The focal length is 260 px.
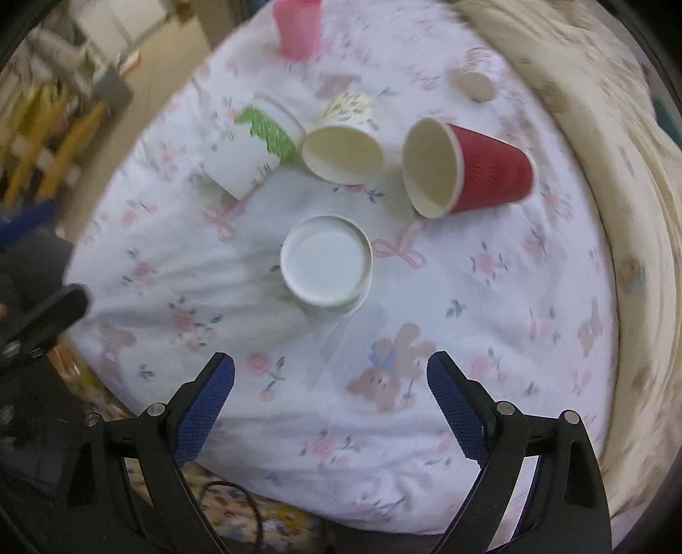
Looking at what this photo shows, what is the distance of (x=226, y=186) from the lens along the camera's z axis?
0.196 meters

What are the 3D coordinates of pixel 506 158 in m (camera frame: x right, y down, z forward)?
(0.154, -0.109, 0.172)

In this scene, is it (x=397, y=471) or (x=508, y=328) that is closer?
(x=397, y=471)

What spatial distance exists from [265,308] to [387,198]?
0.492 feet

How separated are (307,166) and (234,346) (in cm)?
17.6

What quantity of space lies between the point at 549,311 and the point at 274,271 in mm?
288

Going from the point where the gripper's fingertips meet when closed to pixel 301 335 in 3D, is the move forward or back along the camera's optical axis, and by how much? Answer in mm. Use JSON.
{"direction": "forward", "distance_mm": 86}

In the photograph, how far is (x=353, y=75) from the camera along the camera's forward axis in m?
0.256

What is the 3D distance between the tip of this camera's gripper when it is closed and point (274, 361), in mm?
96

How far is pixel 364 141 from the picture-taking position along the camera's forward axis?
194mm

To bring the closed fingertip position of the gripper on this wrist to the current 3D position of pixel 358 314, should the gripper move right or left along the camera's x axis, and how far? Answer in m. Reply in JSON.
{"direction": "right", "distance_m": 0.022}

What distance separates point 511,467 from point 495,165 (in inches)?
8.40

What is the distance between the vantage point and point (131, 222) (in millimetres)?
213

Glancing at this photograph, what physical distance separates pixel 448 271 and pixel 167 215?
277mm

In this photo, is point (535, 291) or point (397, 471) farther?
point (535, 291)

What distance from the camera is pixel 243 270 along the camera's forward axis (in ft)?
0.725

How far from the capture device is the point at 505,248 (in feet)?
0.739

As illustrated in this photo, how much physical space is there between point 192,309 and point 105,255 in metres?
0.129

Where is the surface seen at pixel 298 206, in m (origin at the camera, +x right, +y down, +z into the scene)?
(-0.029, -0.071, 0.233)

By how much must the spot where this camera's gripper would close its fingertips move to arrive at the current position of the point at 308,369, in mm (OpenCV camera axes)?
(-19, 34, 79)

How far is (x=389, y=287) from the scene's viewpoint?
8.71 inches

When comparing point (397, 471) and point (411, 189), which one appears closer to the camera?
point (397, 471)

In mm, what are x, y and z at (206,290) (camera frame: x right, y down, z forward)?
(-110, 6, 215)

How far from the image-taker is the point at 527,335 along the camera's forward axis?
208mm

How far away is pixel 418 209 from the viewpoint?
228 mm
